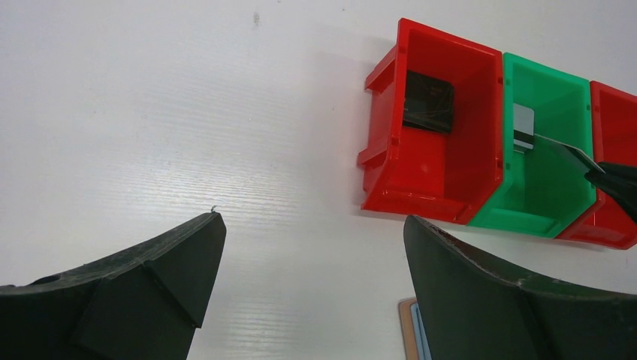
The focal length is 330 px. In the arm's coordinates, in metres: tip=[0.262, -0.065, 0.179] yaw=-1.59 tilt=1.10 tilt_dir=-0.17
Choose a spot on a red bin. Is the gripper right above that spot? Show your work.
Red bin: pixel (432, 178)
Spot straight below the gripper: (269, 232)
Error right in the picture ≈ 0.182 m
Error up in the picture ≈ 0.066 m
Picture right, in the arm's axes = (cos(yaw), sin(yaw)) = (cos(-1.59), sin(-1.59)) = (-0.019, -1.000)
Picture up, in the arm's axes = (-sin(yaw), cos(yaw)) = (1.000, -0.019)
Move = error right × picture right + error up × picture up = 0.182 × (-0.019, -1.000) + 0.066 × (1.000, -0.019) = (0.063, -0.183) m
New position = tip + move = (0.262, -0.065) + (0.063, -0.183) = (0.325, -0.248) m
Distance to move = √(0.063² + (-0.183)²) = 0.194 m
Lined up (within 0.02 m)? 0.194 ≥ 0.02, so no
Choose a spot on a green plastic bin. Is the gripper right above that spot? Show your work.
Green plastic bin: pixel (544, 193)
Spot straight below the gripper: (269, 232)
Error right in the picture ≈ 0.320 m
Error up in the picture ≈ 0.051 m
Picture right, in the arm's axes = (cos(yaw), sin(yaw)) = (cos(-1.59), sin(-1.59)) = (-0.019, -1.000)
Picture up, in the arm's axes = (-sin(yaw), cos(yaw)) = (1.000, -0.019)
Move = error right × picture right + error up × picture up = 0.320 × (-0.019, -1.000) + 0.051 × (1.000, -0.019) = (0.045, -0.321) m
New position = tip + move = (0.262, -0.065) + (0.045, -0.321) = (0.307, -0.386) m
Distance to move = √(0.045² + (-0.321)²) = 0.324 m
Lined up (within 0.02 m)? 0.324 ≥ 0.02, so no
